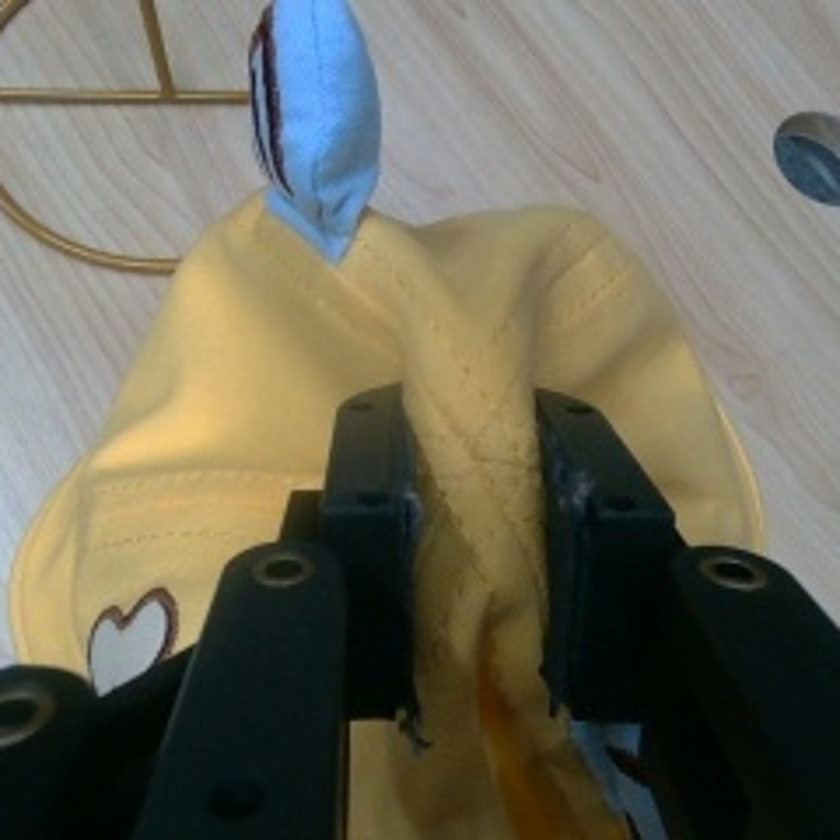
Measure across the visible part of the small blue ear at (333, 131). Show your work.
Real size ≈ 2.0 cm
Endpoints: (253, 131), (379, 131)
Size in the image = 379 - 253 = 126 px
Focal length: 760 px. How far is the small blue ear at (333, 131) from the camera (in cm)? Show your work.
Distance from the camera = focal length × real size / size in the image = 760 × 2.0 / 126 = 12.1 cm
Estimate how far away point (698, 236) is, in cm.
32.1
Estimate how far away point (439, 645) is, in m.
0.09
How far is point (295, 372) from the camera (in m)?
0.13
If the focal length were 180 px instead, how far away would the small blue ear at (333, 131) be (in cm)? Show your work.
Distance from the camera = focal length × real size / size in the image = 180 × 2.0 / 126 = 2.9 cm
